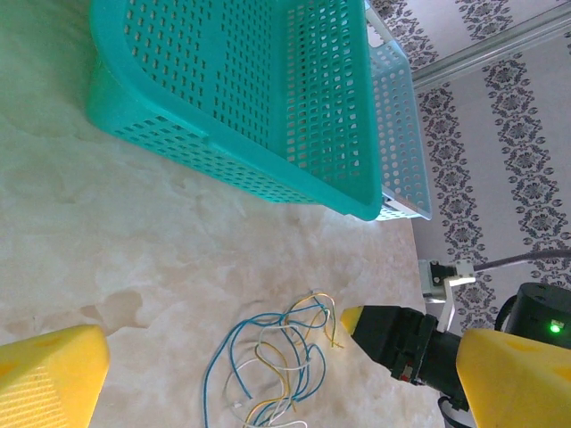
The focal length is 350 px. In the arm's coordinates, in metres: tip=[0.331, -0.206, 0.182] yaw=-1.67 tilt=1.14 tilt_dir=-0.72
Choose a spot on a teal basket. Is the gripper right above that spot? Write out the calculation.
Teal basket: at (248, 91)
Where the gripper would land: (42, 348)
Error right in the image ≈ 0.129 m
Error up in the image ≈ 0.257 m
Image right, in the arm's axes = (cos(yaw), sin(yaw)) = (cos(-1.67), sin(-1.67)) = (-0.099, -0.995)
Image up, in the arm's axes = (-sin(yaw), cos(yaw)) = (0.995, -0.099)
Move = error right × image right + error up × image up = 0.129 × (-0.099, -0.995) + 0.257 × (0.995, -0.099) = (0.243, -0.154) m
Target = tip + move = (0.331, -0.206) + (0.243, -0.154) = (0.574, -0.360) m
Length of the move = √(0.243² + (-0.154)²) = 0.288 m
Lined up (within 0.02 m)? 0.288 ≥ 0.02, so no
